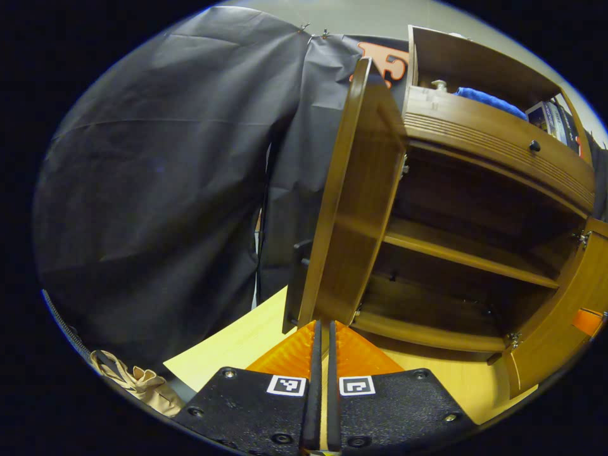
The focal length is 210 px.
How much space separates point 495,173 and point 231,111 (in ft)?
2.096

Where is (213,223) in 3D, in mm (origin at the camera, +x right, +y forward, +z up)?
(-261, 544, 13)

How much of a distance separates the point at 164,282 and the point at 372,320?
577 mm

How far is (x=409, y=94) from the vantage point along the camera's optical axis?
273mm

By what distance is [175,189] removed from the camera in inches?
16.25

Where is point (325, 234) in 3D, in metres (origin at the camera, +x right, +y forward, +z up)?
(0.016, 0.147, -0.006)

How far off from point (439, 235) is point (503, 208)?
0.960 feet

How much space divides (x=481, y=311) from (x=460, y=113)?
0.726 meters

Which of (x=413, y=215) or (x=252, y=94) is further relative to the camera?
(x=413, y=215)

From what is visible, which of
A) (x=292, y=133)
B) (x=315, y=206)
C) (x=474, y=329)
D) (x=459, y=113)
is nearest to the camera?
(x=459, y=113)

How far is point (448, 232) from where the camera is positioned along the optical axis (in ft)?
1.697

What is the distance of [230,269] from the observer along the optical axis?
0.690 meters

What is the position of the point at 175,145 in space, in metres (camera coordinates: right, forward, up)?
(-0.310, 0.372, 0.217)

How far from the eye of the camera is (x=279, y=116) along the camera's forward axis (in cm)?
54.9

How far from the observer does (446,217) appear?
534mm

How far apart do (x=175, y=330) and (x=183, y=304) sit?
120 millimetres

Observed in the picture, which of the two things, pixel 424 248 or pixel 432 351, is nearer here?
pixel 424 248

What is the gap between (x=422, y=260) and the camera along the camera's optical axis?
0.639m

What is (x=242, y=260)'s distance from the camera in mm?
725

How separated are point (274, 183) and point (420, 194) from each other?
1.602 ft

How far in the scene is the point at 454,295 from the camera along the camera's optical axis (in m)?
0.586

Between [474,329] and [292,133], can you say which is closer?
[474,329]

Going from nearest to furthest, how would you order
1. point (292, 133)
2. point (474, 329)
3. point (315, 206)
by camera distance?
point (474, 329) < point (292, 133) < point (315, 206)
